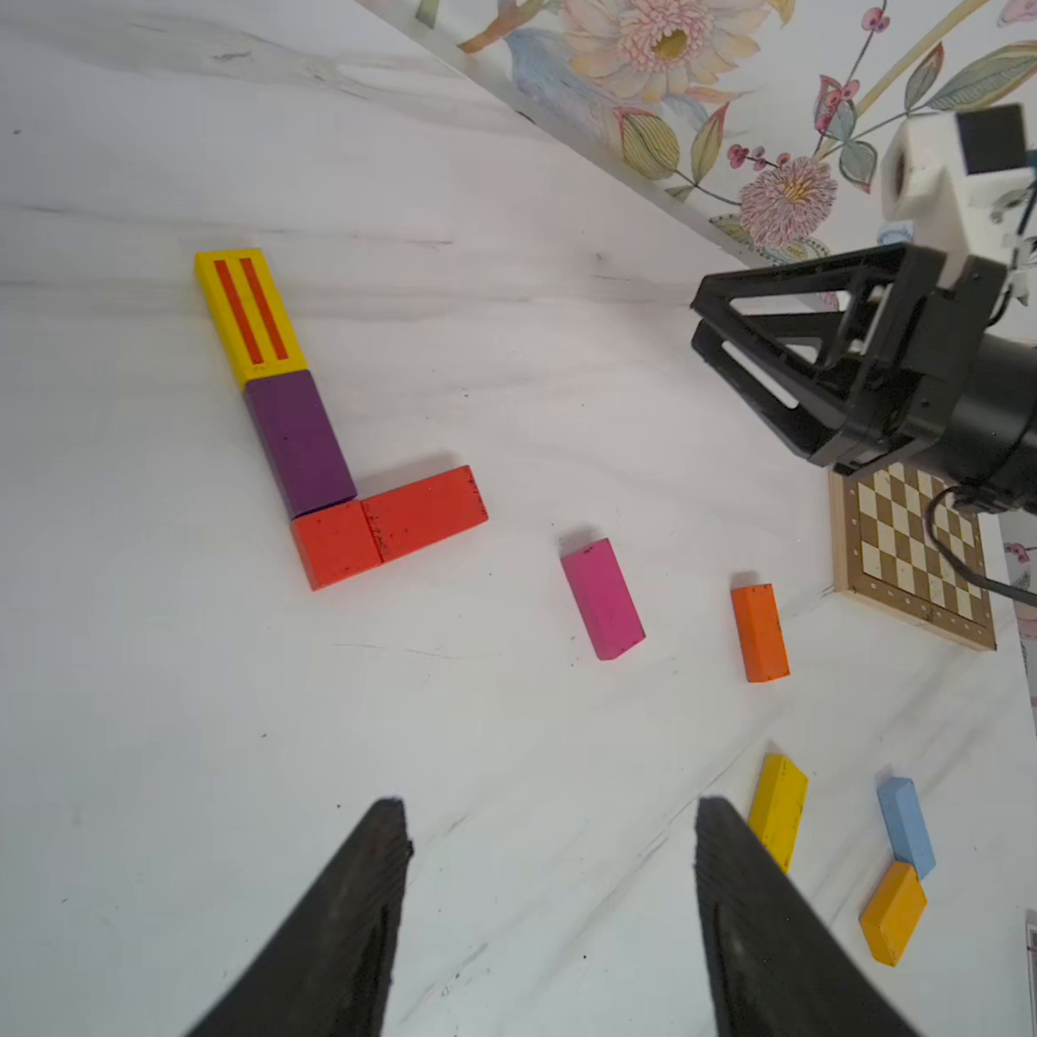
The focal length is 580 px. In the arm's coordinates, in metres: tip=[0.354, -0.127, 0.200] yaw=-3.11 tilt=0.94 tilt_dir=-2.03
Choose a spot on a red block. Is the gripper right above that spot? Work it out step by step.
Red block: pixel (428, 512)
Going straight down, the gripper lands at: (313, 760)
Offset right in the image ≈ 0.038 m
Offset up in the image ≈ 0.105 m
Image right, in the arm's axes = (cos(yaw), sin(yaw)) = (cos(-3.11), sin(-3.11)) = (-1.000, -0.032)
Image up, in the arm's axes = (-sin(yaw), cos(yaw)) = (0.032, -1.000)
Move = offset right · image right + offset up · image up = 0.038 · (-1.000, -0.032) + 0.105 · (0.032, -1.000) = (-0.035, -0.106) m
New position = tip + move = (0.354, -0.127) + (-0.035, -0.106) = (0.319, -0.233) m
Length of the move = √((-0.035)² + (-0.106)²) = 0.112 m
Lined up (within 0.02 m)? 0.112 ≥ 0.02, so no
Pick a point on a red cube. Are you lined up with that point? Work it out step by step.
Red cube: pixel (334, 543)
Going straight down, the gripper lands at: (313, 760)
Offset right in the image ≈ -0.004 m
Offset up in the image ≈ 0.084 m
Image right, in the arm's axes = (cos(yaw), sin(yaw)) = (cos(-3.11), sin(-3.11)) = (-1.000, -0.032)
Image up, in the arm's axes = (-sin(yaw), cos(yaw)) = (0.032, -1.000)
Move = offset right · image right + offset up · image up = -0.004 · (-1.000, -0.032) + 0.084 · (0.032, -1.000) = (0.007, -0.084) m
New position = tip + move = (0.354, -0.127) + (0.007, -0.084) = (0.361, -0.211) m
Length of the move = √(0.007² + (-0.084)²) = 0.084 m
Lined up (within 0.02 m)? 0.084 ≥ 0.02, so no
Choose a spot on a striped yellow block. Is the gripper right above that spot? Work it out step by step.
Striped yellow block: pixel (251, 314)
Going straight down, the gripper lands at: (313, 760)
Offset right in the image ≈ -0.050 m
Offset up in the image ≈ 0.177 m
Image right, in the arm's axes = (cos(yaw), sin(yaw)) = (cos(-3.11), sin(-3.11)) = (-1.000, -0.032)
Image up, in the arm's axes = (-sin(yaw), cos(yaw)) = (0.032, -1.000)
Move = offset right · image right + offset up · image up = -0.050 · (-1.000, -0.032) + 0.177 · (0.032, -1.000) = (0.056, -0.175) m
New position = tip + move = (0.354, -0.127) + (0.056, -0.175) = (0.410, -0.302) m
Length of the move = √(0.056² + (-0.175)²) = 0.184 m
Lined up (within 0.02 m)? 0.184 ≥ 0.02, so no
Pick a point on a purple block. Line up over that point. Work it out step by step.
Purple block: pixel (298, 443)
Going straight down, the gripper lands at: (313, 760)
Offset right in the image ≈ -0.024 m
Offset up in the image ≈ 0.125 m
Image right, in the arm's axes = (cos(yaw), sin(yaw)) = (cos(-3.11), sin(-3.11)) = (-1.000, -0.032)
Image up, in the arm's axes = (-sin(yaw), cos(yaw)) = (0.032, -1.000)
Move = offset right · image right + offset up · image up = -0.024 · (-1.000, -0.032) + 0.125 · (0.032, -1.000) = (0.028, -0.124) m
New position = tip + move = (0.354, -0.127) + (0.028, -0.124) = (0.382, -0.251) m
Length of the move = √(0.028² + (-0.124)²) = 0.127 m
Lined up to begin with (within 0.02 m)? 0.127 ≥ 0.02, so no
